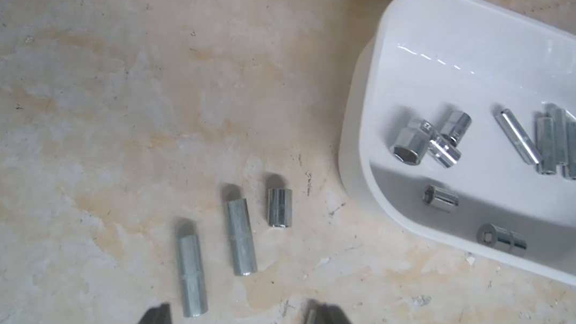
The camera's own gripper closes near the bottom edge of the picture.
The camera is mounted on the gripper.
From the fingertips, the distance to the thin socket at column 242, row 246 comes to 15.6 cm.
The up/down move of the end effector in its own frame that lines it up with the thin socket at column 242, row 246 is 9.7 cm down.
